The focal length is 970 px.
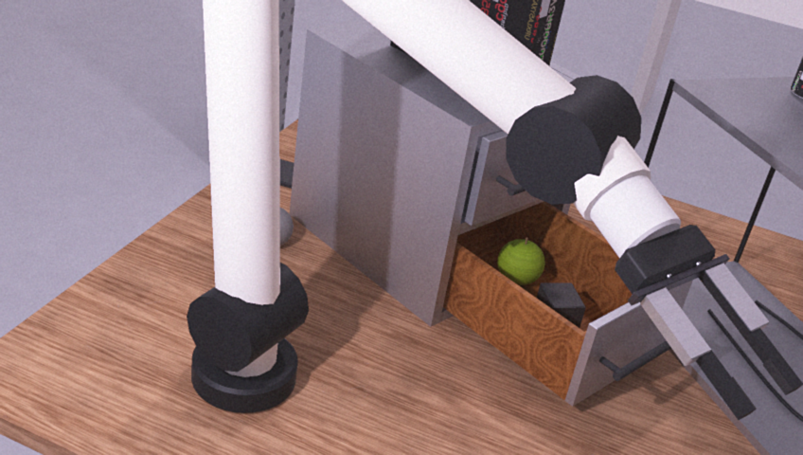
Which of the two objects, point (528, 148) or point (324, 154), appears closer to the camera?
point (528, 148)

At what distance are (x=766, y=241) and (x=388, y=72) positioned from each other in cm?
75.6

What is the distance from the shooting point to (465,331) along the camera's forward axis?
1.275 metres

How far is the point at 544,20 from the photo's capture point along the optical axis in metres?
1.141

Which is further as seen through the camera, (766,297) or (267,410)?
(766,297)

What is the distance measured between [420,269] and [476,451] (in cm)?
26.3

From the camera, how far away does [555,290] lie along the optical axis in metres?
1.277

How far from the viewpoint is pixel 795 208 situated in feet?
11.230

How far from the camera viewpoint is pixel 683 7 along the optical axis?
5.209m

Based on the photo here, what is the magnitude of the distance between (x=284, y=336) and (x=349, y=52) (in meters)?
0.388

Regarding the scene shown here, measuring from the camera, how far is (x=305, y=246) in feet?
4.549

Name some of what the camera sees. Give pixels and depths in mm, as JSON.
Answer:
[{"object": "block", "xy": [562, 300], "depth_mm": 1259}]

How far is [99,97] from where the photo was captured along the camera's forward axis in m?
3.373

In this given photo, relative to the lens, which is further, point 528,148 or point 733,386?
point 528,148

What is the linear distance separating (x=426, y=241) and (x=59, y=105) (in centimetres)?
240.8

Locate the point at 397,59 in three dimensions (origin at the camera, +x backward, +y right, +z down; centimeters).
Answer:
(-125.4, -0.6, -21.8)

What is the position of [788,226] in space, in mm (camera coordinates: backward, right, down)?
(-3303, 1320, -5)

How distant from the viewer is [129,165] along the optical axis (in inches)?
118.81
